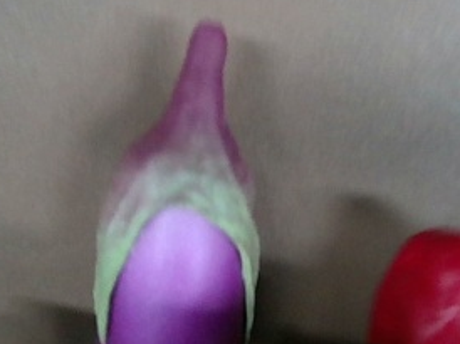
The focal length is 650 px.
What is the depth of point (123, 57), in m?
0.161
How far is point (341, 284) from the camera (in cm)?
17.0
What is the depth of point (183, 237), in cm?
13.1
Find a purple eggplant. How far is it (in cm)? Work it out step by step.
Pixel: (177, 242)
Opposite edges: (96, 273), (254, 286)
Size in pixels = √((254 - 96)² + (286 - 273)²) = 159 px
Real size ≈ 3.4 cm
Depth = focal length × real size / size in pixels = 650 × 3.4 / 159 = 13.9 cm
